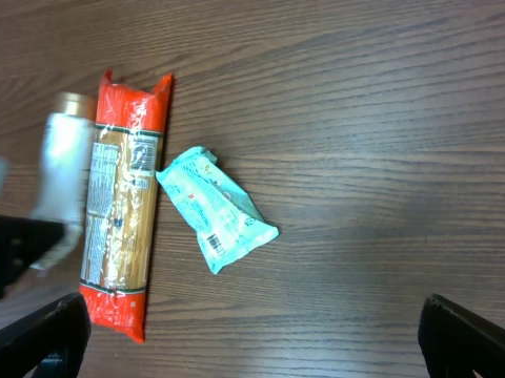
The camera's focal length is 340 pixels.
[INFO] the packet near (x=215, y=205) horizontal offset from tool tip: 4 cm to the left
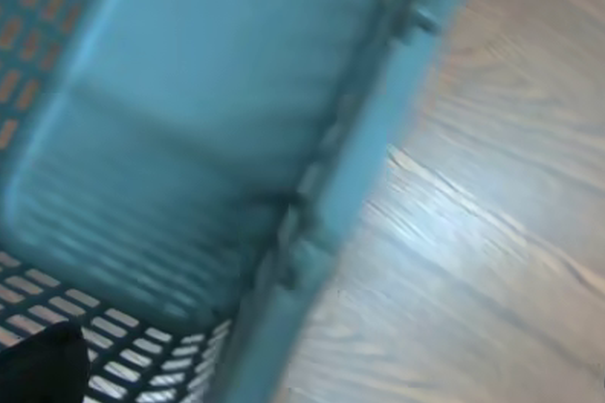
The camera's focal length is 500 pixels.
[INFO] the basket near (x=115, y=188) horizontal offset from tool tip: 19 cm to the left
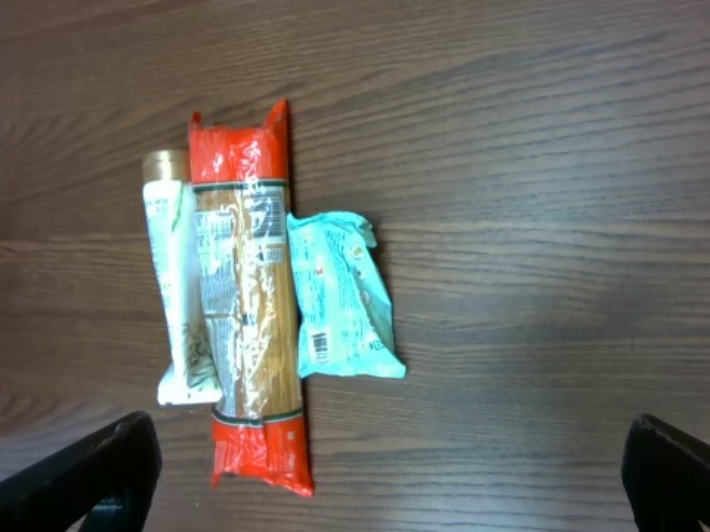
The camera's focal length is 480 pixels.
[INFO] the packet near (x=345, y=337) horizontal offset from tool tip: 3 cm to the left
